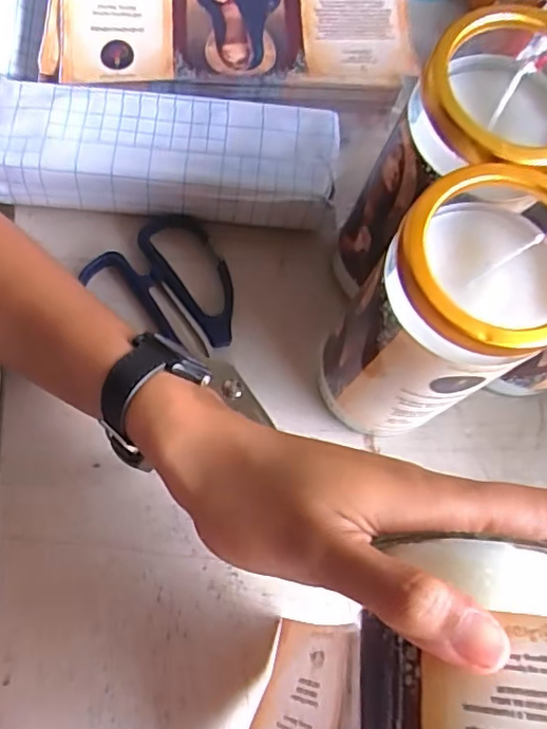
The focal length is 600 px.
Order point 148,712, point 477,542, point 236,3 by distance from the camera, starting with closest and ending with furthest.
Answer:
point 477,542
point 148,712
point 236,3

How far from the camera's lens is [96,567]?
296mm

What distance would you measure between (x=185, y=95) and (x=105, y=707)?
13.28 inches

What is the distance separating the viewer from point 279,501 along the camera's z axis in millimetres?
196

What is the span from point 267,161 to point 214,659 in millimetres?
270

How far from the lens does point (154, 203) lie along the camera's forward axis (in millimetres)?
356

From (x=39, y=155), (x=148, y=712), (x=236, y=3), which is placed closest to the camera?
(x=148, y=712)

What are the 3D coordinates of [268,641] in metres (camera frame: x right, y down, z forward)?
(-0.003, 0.142, 0.299)

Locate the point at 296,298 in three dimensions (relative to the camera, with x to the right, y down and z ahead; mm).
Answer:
(11, -38, 372)

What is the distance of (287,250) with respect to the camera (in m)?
0.380

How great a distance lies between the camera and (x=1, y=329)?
0.264m

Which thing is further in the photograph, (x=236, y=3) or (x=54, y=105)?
(x=236, y=3)

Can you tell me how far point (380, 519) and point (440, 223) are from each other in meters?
0.124

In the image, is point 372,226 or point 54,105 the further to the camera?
point 54,105

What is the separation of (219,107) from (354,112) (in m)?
0.079

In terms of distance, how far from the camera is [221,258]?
358 millimetres

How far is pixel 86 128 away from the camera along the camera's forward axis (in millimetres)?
343

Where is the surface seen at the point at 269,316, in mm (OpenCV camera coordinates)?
(-5, -27, 364)

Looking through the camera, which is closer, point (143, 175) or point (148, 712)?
point (148, 712)

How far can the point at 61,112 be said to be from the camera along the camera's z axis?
345 millimetres

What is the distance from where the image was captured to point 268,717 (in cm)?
27.2

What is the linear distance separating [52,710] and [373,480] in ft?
0.661

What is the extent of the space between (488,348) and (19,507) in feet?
0.770
